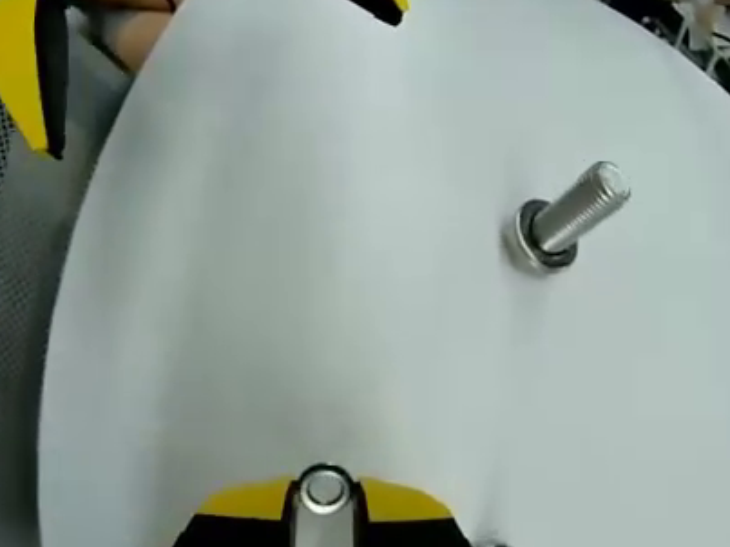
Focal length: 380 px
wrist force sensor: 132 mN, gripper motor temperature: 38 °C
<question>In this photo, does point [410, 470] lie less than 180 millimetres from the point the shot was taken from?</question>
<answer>yes</answer>
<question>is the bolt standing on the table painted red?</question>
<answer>no, that bolt is silver, with a bare metal look.</answer>
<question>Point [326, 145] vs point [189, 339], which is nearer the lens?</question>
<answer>point [189, 339]</answer>
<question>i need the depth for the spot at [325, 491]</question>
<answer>116 millimetres</answer>
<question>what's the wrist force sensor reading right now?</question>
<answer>the wrist force sensor reads 132 mN.</answer>
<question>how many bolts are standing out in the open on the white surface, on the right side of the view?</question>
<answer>just one</answer>
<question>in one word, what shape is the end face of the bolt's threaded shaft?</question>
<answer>round</answer>
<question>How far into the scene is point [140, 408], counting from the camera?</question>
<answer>129 millimetres</answer>
